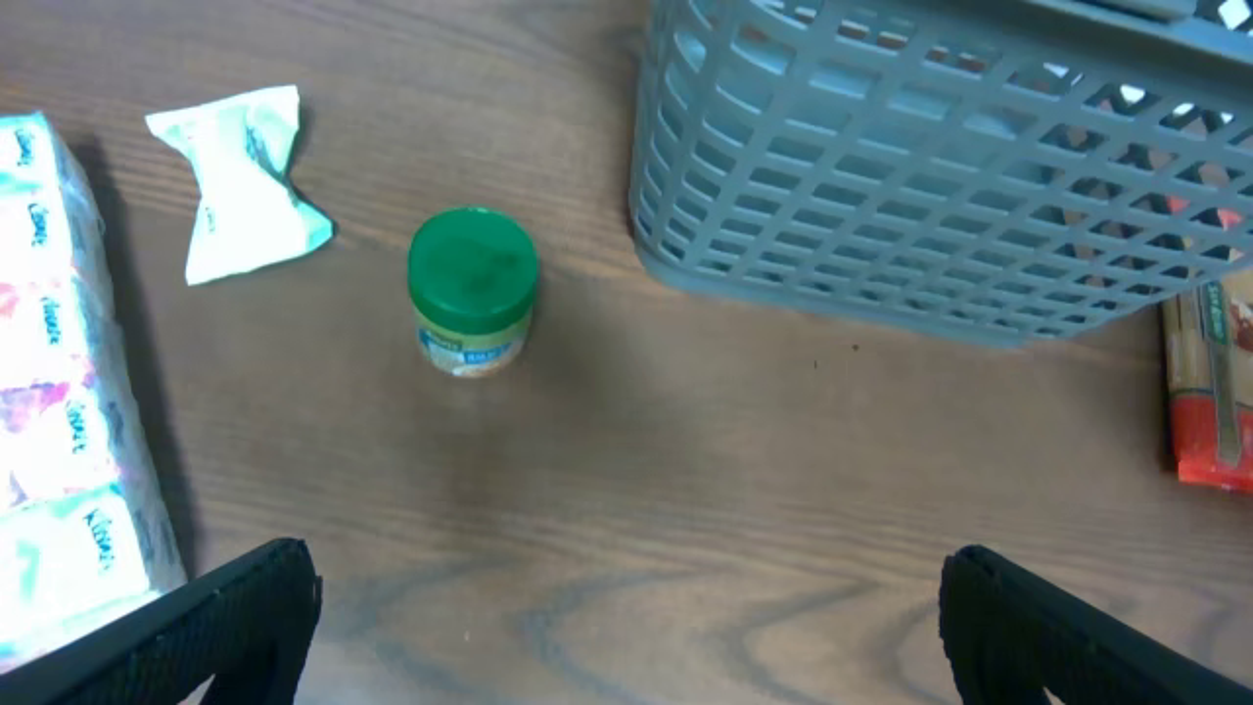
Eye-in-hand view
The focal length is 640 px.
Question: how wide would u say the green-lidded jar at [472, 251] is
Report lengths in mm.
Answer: About 61 millimeters, judging by the image.

